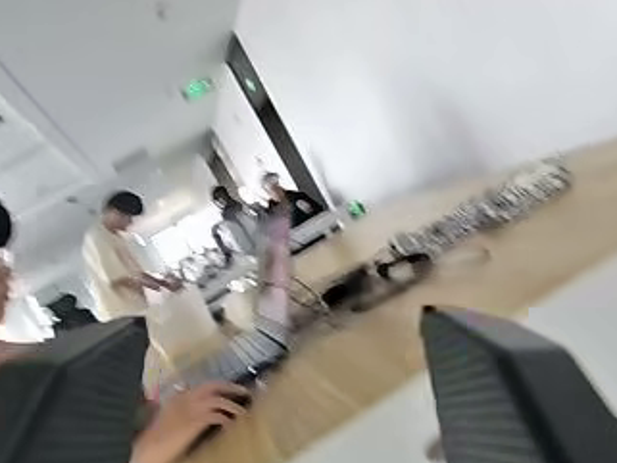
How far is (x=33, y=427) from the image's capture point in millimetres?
60

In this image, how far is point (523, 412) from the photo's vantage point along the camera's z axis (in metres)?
0.068

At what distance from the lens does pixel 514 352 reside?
0.075 meters

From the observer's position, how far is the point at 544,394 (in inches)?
2.71
